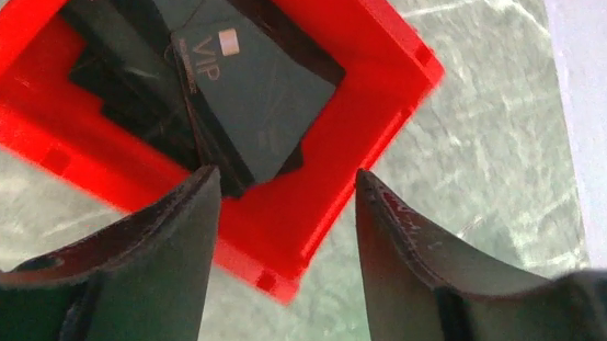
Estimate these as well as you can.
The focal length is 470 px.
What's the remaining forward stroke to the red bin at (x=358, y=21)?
I'd say 7.5 centimetres.
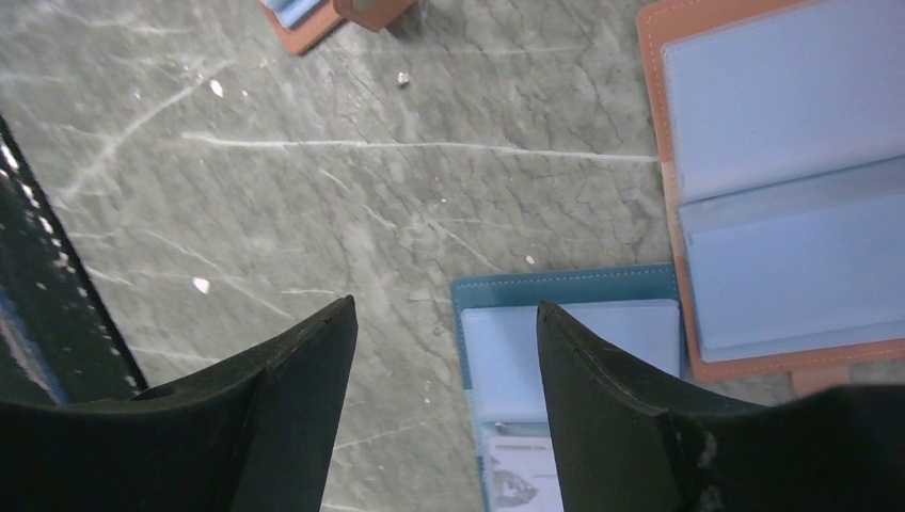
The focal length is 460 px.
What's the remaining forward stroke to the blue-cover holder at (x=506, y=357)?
I'd say 2.1 centimetres.
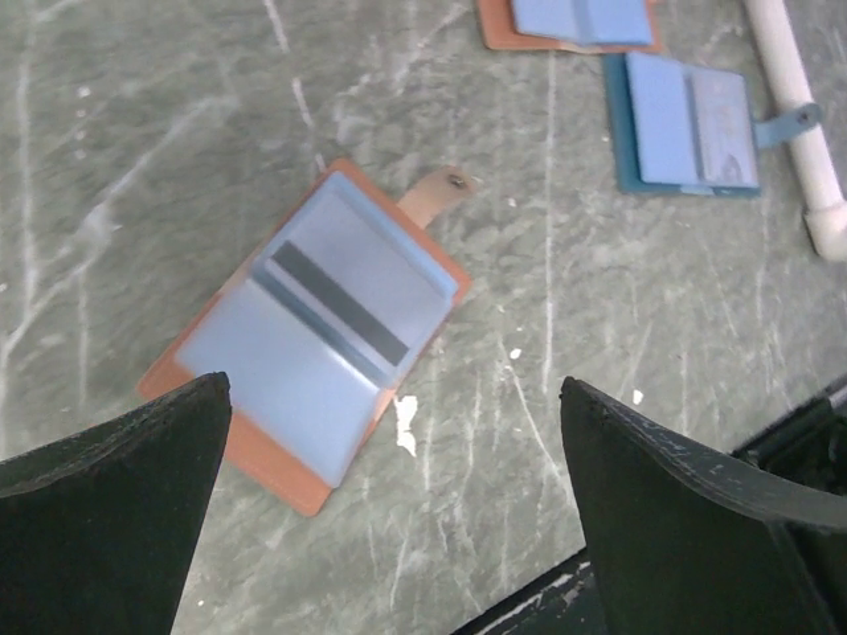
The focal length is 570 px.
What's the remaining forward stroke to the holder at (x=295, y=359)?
I'd say 7.8 centimetres.
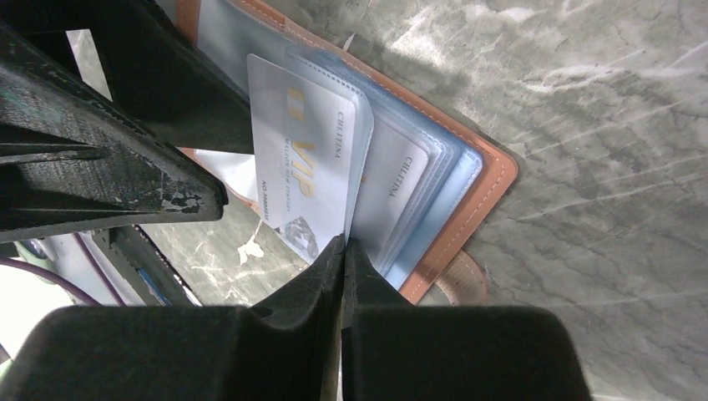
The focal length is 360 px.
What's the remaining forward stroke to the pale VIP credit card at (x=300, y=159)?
I'd say 2.3 centimetres.
